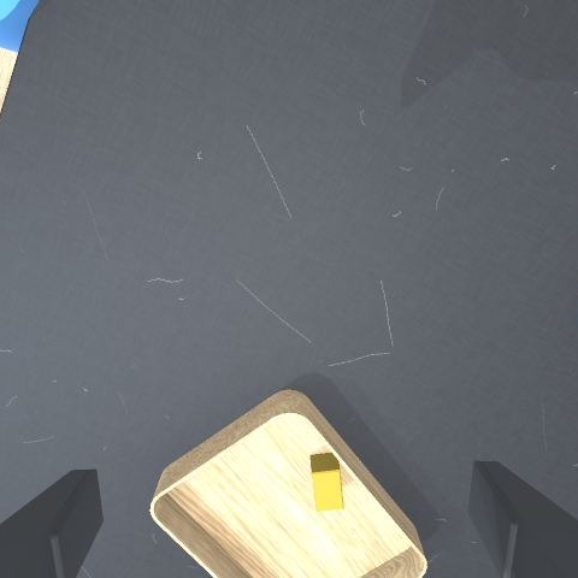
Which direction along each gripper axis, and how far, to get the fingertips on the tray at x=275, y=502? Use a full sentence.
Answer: The move that takes the tool tip to the tray at x=275, y=502, in its own frame, is 11 mm to the left, 185 mm down and 221 mm forward.
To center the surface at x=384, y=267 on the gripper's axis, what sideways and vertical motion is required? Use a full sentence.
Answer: In its own frame, the gripper should go toward the surface at x=384, y=267 by 67 mm to the right and 5 mm up.
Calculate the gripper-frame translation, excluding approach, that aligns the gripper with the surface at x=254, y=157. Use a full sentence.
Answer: Lining up the fingers on the surface at x=254, y=157 means moving them 20 mm to the left and 79 mm up.
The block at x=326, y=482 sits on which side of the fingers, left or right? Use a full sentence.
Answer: In this image, the block at x=326, y=482 sits on the gripper's right.
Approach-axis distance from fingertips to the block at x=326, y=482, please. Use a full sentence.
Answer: The approach-axis offset between the TCP and the block at x=326, y=482 is 197 mm.
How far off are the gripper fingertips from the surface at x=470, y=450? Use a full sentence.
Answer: The gap between the jaw tips and the surface at x=470, y=450 is about 301 mm.
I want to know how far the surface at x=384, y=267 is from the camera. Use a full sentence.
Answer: The camera is separated from the surface at x=384, y=267 by 339 mm.
